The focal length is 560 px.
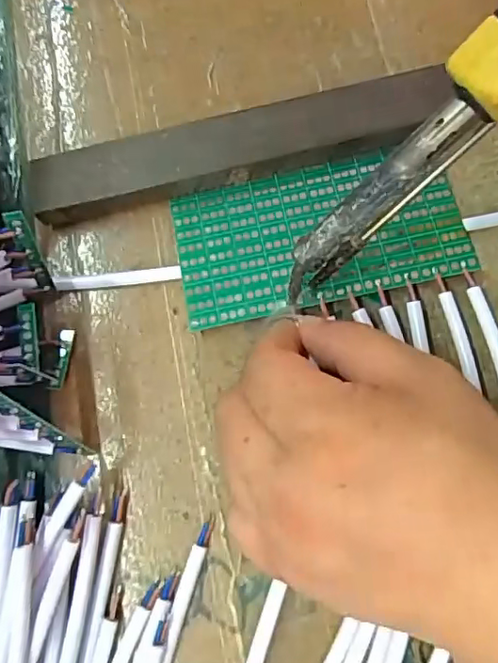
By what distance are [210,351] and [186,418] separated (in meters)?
0.030

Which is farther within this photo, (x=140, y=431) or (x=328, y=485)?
(x=140, y=431)

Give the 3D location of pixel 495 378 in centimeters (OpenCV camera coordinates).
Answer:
(10.6, 1.9, 24.2)

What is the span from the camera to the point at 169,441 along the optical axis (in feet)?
0.822

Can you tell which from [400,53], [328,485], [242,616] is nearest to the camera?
[328,485]

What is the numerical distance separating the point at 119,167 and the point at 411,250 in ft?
0.454

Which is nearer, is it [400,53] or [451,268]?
[451,268]

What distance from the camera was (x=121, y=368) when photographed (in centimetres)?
25.5

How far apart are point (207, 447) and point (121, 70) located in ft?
0.625

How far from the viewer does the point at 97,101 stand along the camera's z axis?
0.270 meters

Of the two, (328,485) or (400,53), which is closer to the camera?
(328,485)

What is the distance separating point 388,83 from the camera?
0.247 metres

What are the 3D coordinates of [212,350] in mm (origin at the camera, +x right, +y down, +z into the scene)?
(-16, 7, 253)

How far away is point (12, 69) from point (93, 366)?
163mm

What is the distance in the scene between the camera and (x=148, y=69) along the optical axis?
27.4 centimetres

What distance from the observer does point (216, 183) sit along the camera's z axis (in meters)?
0.255

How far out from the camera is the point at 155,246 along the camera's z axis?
0.259 m

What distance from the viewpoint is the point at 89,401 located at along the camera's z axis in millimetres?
255

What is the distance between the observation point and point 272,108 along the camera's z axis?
0.249 metres

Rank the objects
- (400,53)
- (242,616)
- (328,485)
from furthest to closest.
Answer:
(400,53) → (242,616) → (328,485)

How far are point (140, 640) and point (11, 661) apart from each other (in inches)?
1.81

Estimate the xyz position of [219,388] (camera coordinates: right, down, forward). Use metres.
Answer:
(-0.013, 0.024, 0.252)

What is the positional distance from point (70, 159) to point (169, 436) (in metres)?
0.134
